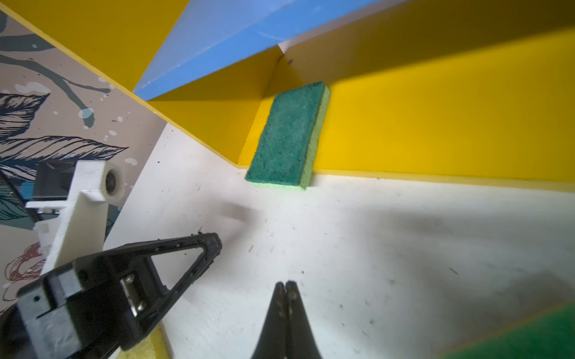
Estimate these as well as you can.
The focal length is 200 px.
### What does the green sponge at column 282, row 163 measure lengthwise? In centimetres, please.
around 11.5 centimetres

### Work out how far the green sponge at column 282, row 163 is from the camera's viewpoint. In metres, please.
around 0.203 metres

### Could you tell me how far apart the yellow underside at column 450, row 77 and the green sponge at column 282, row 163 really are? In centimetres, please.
around 15.5 centimetres

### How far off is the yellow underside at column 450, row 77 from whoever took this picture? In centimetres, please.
around 16.3 centimetres

